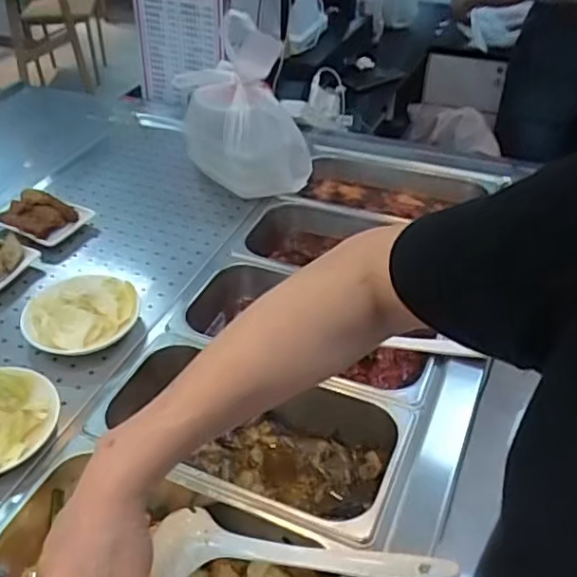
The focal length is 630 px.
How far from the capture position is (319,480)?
705 mm

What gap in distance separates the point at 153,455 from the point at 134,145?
92.9 cm

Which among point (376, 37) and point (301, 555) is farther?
point (376, 37)

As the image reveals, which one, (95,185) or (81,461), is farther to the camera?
(95,185)

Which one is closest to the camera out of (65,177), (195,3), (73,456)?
(73,456)

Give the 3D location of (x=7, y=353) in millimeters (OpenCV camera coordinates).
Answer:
(-347, 80, 749)

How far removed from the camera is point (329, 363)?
41.9 centimetres

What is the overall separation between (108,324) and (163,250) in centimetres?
20.1

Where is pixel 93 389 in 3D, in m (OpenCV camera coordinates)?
(-0.222, 0.115, 0.699)

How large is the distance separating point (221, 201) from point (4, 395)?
0.506m

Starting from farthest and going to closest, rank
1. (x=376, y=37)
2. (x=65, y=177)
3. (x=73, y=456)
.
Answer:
(x=376, y=37), (x=65, y=177), (x=73, y=456)

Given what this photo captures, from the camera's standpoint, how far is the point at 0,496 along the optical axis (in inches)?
23.48

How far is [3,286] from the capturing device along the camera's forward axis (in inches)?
32.87

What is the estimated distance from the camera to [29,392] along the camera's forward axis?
661 millimetres

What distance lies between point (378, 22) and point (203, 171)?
993 millimetres

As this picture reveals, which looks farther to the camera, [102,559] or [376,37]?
[376,37]

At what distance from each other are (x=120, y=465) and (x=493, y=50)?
5.466ft

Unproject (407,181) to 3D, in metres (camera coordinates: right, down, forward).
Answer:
(0.201, -0.181, 1.107)

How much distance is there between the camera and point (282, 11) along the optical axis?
4.351ft

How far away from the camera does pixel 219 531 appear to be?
0.559 meters

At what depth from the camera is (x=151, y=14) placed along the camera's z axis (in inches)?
49.85

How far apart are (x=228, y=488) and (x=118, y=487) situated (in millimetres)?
236

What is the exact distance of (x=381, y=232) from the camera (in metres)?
0.430
